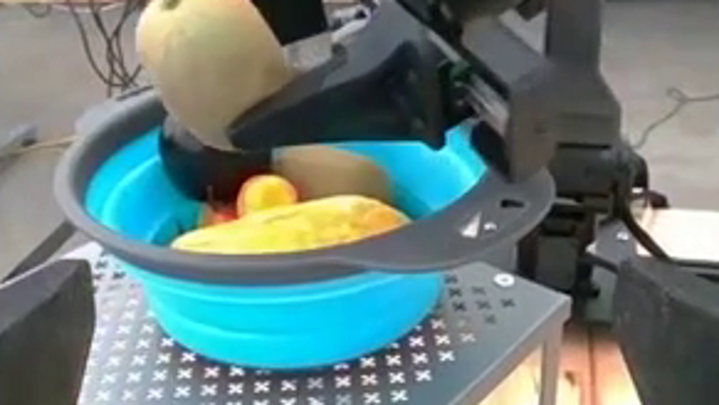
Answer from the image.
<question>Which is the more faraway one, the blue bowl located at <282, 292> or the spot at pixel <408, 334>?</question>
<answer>Out of the blue bowl located at <282, 292> and the spot at pixel <408, 334>, the one further from the camera is the spot at pixel <408, 334>.</answer>
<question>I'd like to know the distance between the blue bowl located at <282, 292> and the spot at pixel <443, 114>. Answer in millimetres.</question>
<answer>Between the blue bowl located at <282, 292> and the spot at pixel <443, 114>, the distance is 88 mm.</answer>
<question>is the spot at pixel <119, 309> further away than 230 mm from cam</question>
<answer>Yep</answer>
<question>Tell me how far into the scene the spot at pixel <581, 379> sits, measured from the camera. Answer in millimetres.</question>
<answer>The camera sees the spot at pixel <581, 379> at a depth of 557 mm.</answer>
